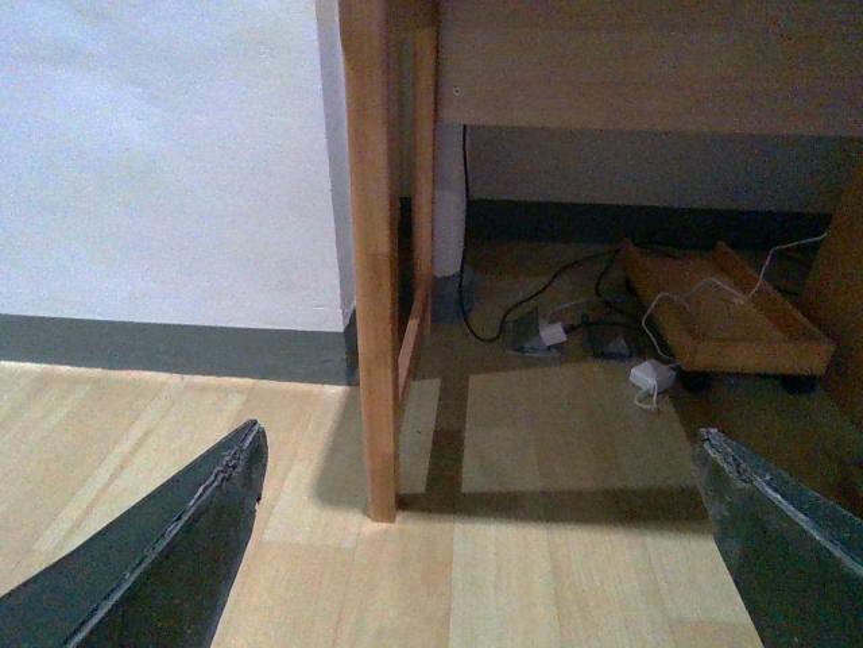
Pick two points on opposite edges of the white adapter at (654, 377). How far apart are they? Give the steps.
Real span: about 6.5 cm
Endpoints: (634, 368), (669, 385)
Span in pixels = sqrt((669 - 634)^2 + (385 - 368)^2) = 39 px
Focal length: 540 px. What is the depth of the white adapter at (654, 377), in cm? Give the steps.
Depth = focal length * real span / span in pixels = 540 * 6.5 / 39 = 90.0 cm
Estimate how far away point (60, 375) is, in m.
0.958
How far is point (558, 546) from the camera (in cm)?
66.5
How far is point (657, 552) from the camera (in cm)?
65.8
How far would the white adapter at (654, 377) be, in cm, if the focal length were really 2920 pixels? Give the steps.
Depth = focal length * real span / span in pixels = 2920 * 6.5 / 39 = 486.7 cm
